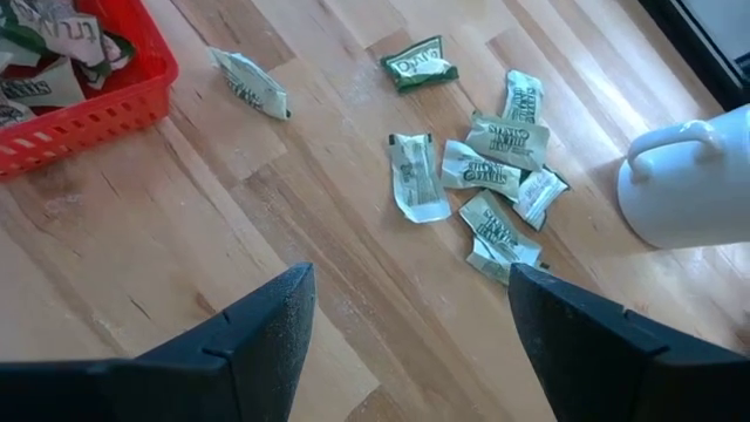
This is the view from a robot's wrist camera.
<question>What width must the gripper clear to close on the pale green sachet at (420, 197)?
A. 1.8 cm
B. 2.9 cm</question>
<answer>B. 2.9 cm</answer>
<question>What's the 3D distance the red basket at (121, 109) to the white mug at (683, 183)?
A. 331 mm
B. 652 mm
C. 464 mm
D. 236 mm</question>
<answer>A. 331 mm</answer>
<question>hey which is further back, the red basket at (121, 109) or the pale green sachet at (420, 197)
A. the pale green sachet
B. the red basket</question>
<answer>A. the pale green sachet</answer>
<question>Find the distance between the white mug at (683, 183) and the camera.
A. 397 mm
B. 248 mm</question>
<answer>B. 248 mm</answer>
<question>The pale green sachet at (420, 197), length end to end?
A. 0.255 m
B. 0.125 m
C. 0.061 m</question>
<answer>C. 0.061 m</answer>
